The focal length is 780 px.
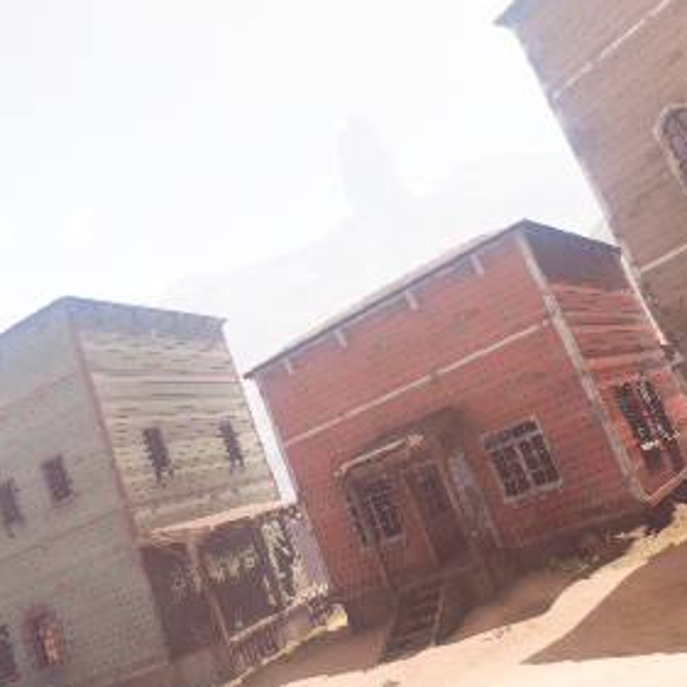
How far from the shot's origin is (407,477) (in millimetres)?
18417

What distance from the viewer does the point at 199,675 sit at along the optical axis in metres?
19.5

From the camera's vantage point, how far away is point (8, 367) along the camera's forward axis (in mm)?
22608

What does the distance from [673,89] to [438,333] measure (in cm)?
682

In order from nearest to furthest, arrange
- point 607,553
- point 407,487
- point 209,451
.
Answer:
point 607,553 → point 407,487 → point 209,451

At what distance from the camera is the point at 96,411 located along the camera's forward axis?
21193 millimetres

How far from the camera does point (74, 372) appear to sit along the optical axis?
21.6 meters

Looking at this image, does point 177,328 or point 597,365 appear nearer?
point 597,365

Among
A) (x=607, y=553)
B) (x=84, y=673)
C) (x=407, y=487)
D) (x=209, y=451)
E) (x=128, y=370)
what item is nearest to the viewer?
(x=607, y=553)

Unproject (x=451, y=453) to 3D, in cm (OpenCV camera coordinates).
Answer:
(236, 247, 1772)

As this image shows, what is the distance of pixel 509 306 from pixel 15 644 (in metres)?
16.7

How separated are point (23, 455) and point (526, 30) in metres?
17.3

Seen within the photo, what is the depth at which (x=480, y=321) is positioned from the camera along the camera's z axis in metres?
17.4

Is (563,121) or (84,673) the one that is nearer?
(563,121)

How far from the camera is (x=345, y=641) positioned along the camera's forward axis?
1856cm

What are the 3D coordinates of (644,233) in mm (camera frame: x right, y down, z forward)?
(5661, -2090, 15113)

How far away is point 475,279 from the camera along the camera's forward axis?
17405 mm

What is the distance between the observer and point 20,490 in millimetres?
22184

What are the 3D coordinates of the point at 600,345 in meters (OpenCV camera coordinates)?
(5.72, 0.05, 17.91)

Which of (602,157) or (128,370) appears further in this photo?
(128,370)

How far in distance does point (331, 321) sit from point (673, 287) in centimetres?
850

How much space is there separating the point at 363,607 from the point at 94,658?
7578mm

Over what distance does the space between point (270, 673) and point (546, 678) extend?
984 cm
